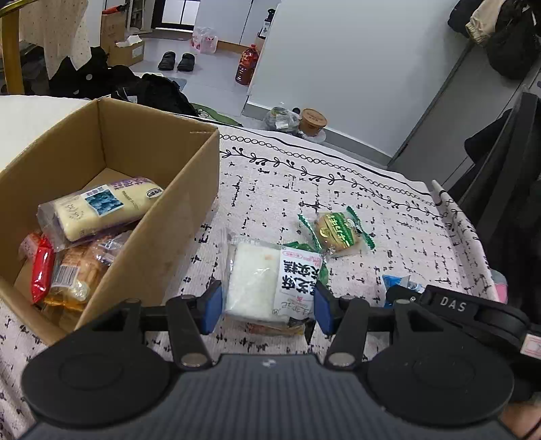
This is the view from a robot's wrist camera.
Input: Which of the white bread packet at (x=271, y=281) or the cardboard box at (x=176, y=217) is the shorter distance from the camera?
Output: The white bread packet.
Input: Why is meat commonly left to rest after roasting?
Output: Resting allows the juices to redistribute, so the meat stays moist when it is carved.
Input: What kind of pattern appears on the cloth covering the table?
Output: The cloth has a small, dark floral or leafy print on a white background.
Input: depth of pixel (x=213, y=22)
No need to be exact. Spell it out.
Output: Sixty-seven inches.
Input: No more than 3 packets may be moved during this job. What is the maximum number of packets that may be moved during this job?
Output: 3 packets
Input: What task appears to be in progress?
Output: The gripper appears to be moving packaged items between the table and the open box.
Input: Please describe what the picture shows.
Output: A black gripper is positioned at a pale wrapped packet on a patterned tablecloth, with other small packets nearby and an open cardboard box holding more packets on the left.
